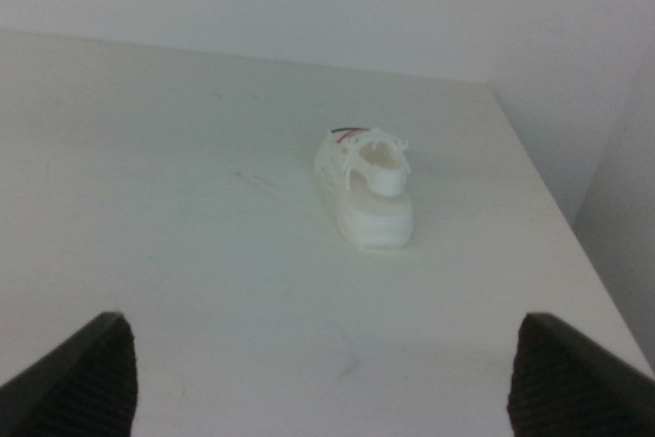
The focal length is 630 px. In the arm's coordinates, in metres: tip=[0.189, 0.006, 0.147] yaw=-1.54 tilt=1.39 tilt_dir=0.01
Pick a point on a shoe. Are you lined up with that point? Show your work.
Shoe: at (360, 167)
Where the gripper would land, going straight down: below the picture
Error right in the picture ≈ 0.042 m
Error up in the picture ≈ 0.259 m
Picture right, in the arm's axes = (cos(yaw), sin(yaw)) = (cos(-1.54), sin(-1.54)) = (0.031, -1.000)
Picture up, in the arm's axes = (-sin(yaw), cos(yaw)) = (1.000, 0.031)
Move = error right * picture right + error up * picture up = 0.042 * (0.031, -1.000) + 0.259 * (1.000, 0.031) = (0.260, -0.034) m
Target = tip + move = (0.189, 0.006) + (0.260, -0.034) = (0.449, -0.028) m
Distance to move = sqrt(0.260^2 + (-0.034)^2) = 0.262 m
Lined up (within 0.02 m)? 0.262 >= 0.02, so no
